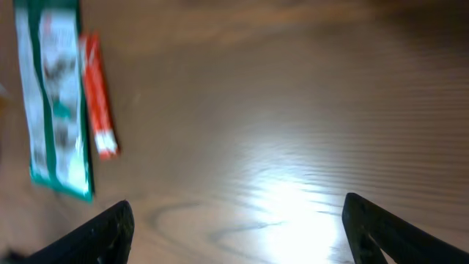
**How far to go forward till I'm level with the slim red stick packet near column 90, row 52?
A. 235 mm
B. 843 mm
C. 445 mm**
A

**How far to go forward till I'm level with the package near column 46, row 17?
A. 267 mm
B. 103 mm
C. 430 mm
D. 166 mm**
A

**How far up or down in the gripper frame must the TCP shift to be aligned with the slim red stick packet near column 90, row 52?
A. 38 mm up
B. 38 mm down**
A

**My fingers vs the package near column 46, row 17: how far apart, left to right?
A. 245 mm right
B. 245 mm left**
B

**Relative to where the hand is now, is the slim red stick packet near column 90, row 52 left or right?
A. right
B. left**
B

